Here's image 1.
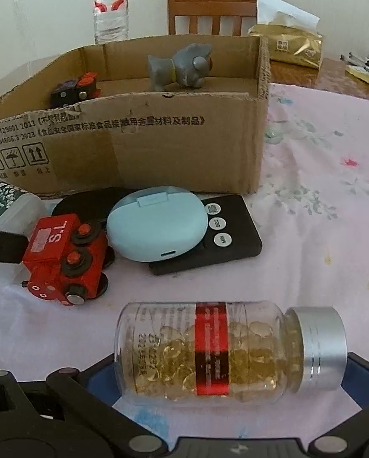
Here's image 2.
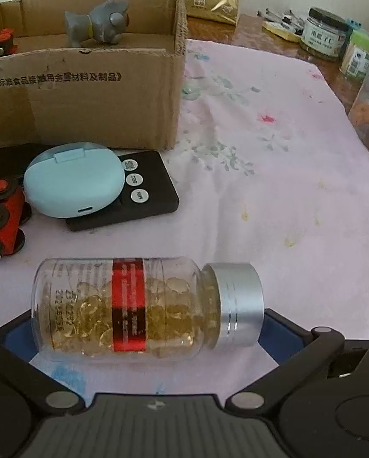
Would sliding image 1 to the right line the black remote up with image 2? no
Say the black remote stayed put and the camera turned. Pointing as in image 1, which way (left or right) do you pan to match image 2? right
